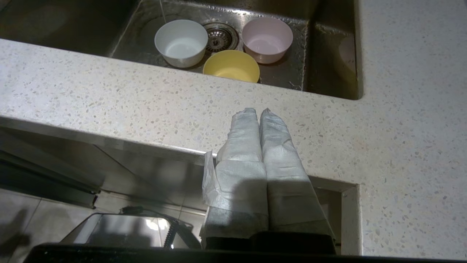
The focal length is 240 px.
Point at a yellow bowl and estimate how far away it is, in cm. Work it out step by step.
Pixel: (231, 64)
Endpoints: (207, 59), (259, 69)
Size in the image = √((259 − 207)² + (69 − 59)²) = 53 px
Physical size ≈ 11.5 cm
Distance from the camera = focal length × physical size ÷ size in the image = 240 × 11.5 ÷ 53 = 52.1 cm
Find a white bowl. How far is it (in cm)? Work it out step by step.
Pixel: (180, 38)
Endpoints: (155, 36), (204, 49)
Size in the image = √((204 − 155)² + (49 − 36)²) = 51 px
Physical size ≈ 11.8 cm
Distance from the camera = focal length × physical size ÷ size in the image = 240 × 11.8 ÷ 51 = 55.5 cm
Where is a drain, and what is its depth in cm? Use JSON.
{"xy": [223, 40], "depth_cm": 59.5}
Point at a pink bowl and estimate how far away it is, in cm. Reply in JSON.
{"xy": [266, 33], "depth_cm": 58.7}
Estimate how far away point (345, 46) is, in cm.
35.2
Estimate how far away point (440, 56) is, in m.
0.30
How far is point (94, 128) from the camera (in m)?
0.24
